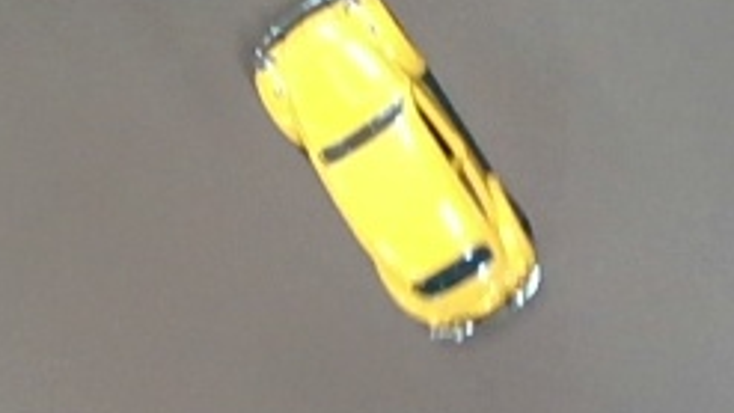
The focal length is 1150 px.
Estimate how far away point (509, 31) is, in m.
0.350
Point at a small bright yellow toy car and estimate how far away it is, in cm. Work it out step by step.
Pixel: (346, 84)
Edge pixels: (336, 204), (460, 121)
Apparent size = √((460 − 336)² + (204 − 121)²) = 149 px
Physical size ≈ 4.5 cm
Distance from the camera = focal length × physical size ÷ apparent size = 1150 × 4.5 ÷ 149 = 34.7 cm
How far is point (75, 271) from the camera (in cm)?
39.4
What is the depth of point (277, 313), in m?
0.387
